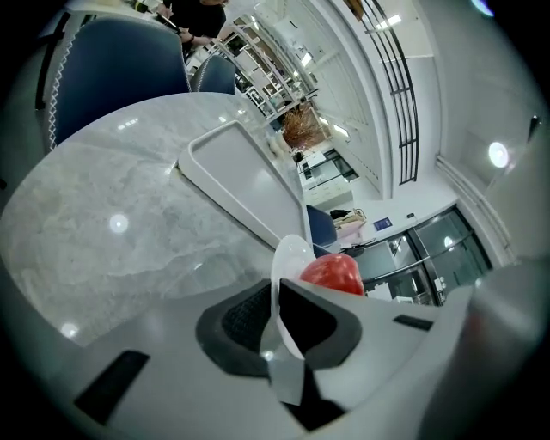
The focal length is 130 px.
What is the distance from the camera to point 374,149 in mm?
2382

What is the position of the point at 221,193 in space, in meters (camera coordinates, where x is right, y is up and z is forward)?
(-0.076, 0.034, 0.178)

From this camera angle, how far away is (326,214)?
1.023m

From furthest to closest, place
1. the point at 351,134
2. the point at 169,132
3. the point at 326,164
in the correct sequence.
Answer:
the point at 326,164, the point at 351,134, the point at 169,132

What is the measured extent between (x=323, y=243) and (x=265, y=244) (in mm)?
677

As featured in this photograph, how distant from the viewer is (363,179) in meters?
3.934

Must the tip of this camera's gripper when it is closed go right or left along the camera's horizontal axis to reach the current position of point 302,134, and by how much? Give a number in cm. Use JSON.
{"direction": "right", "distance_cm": 11.5}

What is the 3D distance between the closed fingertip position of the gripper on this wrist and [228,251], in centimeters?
10.5

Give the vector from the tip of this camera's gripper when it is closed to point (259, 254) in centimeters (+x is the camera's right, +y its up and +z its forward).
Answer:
(-3.5, -1.7, 13.0)

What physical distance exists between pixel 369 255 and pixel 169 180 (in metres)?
3.945

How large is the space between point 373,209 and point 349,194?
0.839 m

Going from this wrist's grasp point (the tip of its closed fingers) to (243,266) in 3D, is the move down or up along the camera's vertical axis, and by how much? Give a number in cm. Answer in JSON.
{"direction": "down", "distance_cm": 2.5}

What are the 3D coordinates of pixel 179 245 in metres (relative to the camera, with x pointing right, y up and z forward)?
(-0.107, -0.031, 0.126)

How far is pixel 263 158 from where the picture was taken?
390 mm

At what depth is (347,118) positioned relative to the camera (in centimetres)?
314.6

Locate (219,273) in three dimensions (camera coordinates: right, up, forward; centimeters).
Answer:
(-7.2, -7.4, 15.6)

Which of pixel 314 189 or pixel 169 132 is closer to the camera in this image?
pixel 169 132

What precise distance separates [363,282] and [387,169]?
2784 millimetres

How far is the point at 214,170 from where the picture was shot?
0.659 ft

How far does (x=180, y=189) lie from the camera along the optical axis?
14.9 centimetres

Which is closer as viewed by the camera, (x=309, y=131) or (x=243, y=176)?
(x=243, y=176)

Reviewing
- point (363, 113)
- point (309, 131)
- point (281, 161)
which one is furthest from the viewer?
point (363, 113)

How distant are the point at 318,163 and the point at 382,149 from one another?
3.152 m

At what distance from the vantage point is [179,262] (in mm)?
119

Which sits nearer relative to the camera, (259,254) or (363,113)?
(259,254)

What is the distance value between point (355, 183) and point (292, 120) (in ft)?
14.998

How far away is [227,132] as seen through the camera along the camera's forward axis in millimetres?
271
